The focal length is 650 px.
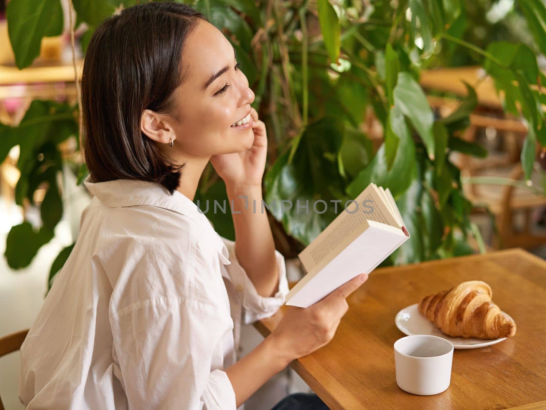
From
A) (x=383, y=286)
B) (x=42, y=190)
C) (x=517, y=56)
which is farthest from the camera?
(x=42, y=190)

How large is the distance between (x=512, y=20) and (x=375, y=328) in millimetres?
4982

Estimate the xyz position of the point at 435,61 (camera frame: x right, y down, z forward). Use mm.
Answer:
(1296, -1143, 5182)

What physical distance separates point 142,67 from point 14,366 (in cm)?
200

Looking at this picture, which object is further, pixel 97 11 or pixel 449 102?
pixel 449 102

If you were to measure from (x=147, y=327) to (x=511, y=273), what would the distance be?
0.80 metres

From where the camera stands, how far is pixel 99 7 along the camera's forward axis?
143 cm

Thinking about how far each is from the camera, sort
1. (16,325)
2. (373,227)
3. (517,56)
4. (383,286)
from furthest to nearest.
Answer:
(16,325) → (517,56) → (383,286) → (373,227)

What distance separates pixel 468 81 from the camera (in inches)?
153

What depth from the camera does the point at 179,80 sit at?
3.35 feet

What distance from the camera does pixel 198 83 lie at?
104cm

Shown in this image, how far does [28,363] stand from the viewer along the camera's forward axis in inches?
41.8

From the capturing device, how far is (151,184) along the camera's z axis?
1.05m

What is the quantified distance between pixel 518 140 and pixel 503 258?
2.06m

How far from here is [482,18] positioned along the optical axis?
5.58 m

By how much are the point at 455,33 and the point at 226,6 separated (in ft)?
2.50

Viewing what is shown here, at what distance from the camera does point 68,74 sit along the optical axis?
4466 mm

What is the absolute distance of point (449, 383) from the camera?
0.94 metres

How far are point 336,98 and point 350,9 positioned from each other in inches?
14.3

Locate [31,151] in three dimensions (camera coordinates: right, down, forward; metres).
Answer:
(-0.64, -0.14, 1.74)

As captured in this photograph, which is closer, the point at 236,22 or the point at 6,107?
the point at 236,22

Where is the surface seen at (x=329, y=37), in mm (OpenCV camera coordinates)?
(117, -348, 1354)

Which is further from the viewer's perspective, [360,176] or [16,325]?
[16,325]
